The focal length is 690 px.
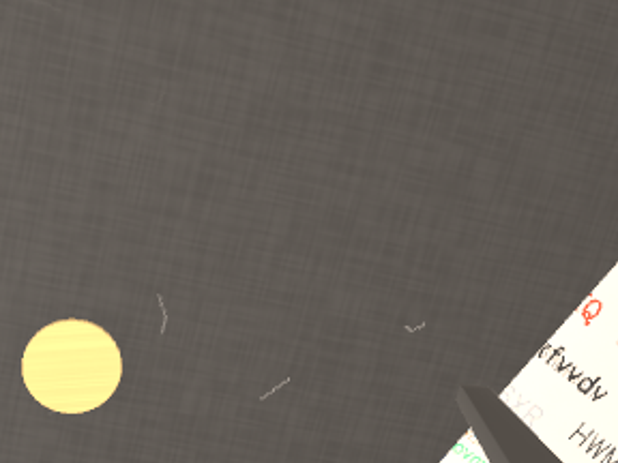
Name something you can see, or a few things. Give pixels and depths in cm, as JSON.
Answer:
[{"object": "coin", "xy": [71, 365], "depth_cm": 16.9}]

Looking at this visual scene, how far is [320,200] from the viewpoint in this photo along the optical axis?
180 mm

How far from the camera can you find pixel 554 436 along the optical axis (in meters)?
0.213

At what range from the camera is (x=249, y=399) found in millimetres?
186

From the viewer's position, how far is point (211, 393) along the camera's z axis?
18.3cm

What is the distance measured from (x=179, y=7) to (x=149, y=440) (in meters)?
0.111

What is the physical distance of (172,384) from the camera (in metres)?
0.179

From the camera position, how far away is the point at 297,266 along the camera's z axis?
0.597ft

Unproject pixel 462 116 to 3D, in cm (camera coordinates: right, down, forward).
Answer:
(3.7, -2.9, 18.6)

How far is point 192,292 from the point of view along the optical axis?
0.576 feet

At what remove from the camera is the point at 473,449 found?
207 millimetres

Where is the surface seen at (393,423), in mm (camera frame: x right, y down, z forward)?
(22, 53, 199)
